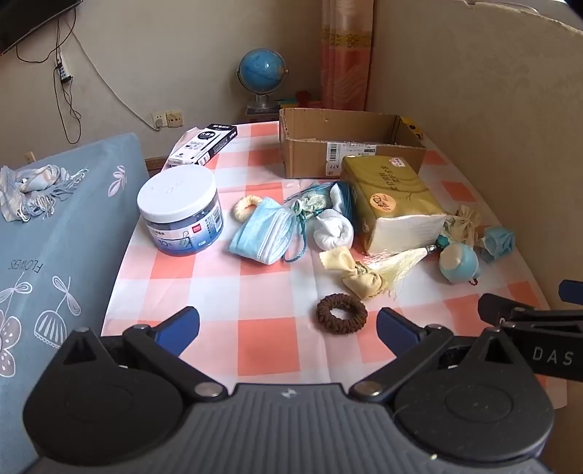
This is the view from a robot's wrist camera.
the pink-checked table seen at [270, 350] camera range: 0.24 metres
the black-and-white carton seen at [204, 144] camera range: 0.47 metres
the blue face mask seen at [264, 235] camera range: 0.30 metres
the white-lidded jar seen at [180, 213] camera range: 0.27 metres
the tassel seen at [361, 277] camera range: 0.26 metres
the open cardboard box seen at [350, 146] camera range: 0.37 metres
